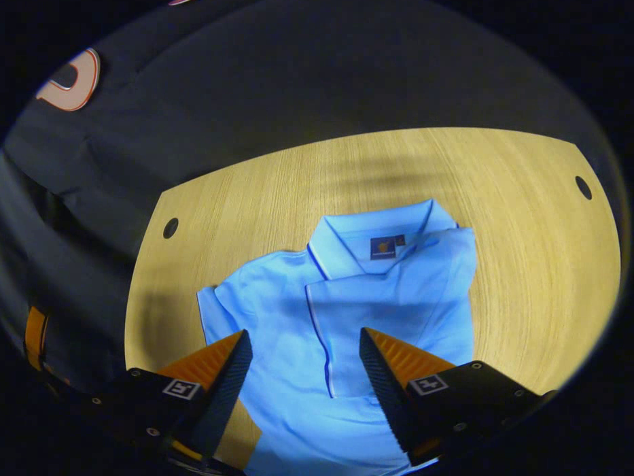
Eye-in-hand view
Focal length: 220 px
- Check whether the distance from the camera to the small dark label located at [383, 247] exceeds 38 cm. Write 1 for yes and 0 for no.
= 0
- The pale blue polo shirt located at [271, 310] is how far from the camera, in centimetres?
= 25.1
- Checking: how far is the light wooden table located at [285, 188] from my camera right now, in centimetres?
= 34.1
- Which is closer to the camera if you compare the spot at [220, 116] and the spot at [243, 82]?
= spot at [243, 82]
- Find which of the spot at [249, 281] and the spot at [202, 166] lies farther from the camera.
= spot at [202, 166]
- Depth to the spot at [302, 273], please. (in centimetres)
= 26.0
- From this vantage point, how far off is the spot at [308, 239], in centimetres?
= 28.6
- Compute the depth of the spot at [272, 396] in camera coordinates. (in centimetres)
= 20.1
